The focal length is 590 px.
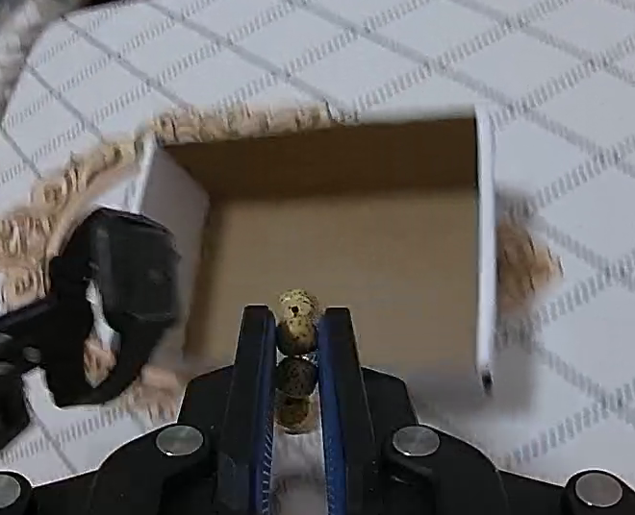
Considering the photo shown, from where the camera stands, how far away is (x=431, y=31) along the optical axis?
1.183 feet

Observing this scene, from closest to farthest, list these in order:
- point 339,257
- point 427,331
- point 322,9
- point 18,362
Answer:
point 18,362
point 427,331
point 339,257
point 322,9

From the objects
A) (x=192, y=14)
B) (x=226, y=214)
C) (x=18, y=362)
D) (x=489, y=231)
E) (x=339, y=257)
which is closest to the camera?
(x=18, y=362)

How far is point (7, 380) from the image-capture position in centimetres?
12.1

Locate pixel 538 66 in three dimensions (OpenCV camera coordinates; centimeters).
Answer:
(13.5, -11.2, 32.9)

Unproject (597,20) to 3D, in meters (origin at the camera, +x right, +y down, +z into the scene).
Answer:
(0.181, -0.145, 0.326)

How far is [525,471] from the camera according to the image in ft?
0.847

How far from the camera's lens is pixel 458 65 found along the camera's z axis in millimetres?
345

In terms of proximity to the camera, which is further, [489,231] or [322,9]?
[322,9]

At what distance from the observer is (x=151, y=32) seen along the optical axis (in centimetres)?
44.1

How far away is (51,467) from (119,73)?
0.979 ft

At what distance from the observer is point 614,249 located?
0.279 metres

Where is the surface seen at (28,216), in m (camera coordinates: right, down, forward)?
(-0.218, -0.026, 0.410)

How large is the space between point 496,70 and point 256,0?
0.640 ft

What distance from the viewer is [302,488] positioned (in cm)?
28.6

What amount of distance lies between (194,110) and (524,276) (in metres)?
0.244

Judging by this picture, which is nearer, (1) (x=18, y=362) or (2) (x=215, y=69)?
(1) (x=18, y=362)

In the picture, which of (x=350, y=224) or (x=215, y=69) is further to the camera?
(x=215, y=69)

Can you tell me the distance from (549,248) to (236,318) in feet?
0.568

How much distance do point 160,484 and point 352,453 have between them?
0.092ft

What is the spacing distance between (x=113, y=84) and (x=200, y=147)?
0.588ft

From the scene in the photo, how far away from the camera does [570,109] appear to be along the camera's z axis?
1.027 feet

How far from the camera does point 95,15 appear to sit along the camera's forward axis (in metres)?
0.475
